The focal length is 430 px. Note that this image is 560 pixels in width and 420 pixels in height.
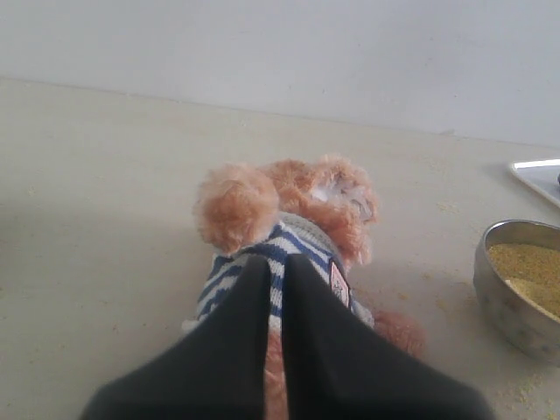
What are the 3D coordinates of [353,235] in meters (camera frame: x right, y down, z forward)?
(0.052, 0.031, 0.296)

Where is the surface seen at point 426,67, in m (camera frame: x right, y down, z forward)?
(0.229, -0.190, 0.671)

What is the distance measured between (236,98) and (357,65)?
0.643 ft

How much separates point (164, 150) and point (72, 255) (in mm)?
209

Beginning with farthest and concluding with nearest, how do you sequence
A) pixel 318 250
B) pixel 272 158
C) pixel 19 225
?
pixel 272 158
pixel 19 225
pixel 318 250

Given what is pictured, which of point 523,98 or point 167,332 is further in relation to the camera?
point 523,98

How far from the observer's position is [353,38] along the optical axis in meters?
0.641

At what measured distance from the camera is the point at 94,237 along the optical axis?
39.7 cm

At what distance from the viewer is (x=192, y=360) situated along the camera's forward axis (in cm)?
7.1

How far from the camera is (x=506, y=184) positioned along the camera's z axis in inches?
24.33

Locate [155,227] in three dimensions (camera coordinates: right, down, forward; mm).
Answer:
(-120, 36, 421)

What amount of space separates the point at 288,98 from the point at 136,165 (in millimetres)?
287

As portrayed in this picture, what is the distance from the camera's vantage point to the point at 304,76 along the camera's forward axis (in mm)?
674

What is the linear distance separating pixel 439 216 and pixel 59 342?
413mm

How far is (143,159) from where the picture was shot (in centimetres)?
52.6

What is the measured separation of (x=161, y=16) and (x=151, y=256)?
1.265 feet

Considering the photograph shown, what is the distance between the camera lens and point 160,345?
31.2cm

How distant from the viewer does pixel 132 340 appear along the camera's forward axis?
312 mm

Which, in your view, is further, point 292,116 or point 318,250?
point 292,116

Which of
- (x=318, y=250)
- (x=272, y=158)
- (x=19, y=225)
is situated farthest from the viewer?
(x=272, y=158)

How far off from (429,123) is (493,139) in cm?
12.1

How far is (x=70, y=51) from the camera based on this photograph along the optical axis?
0.640 meters
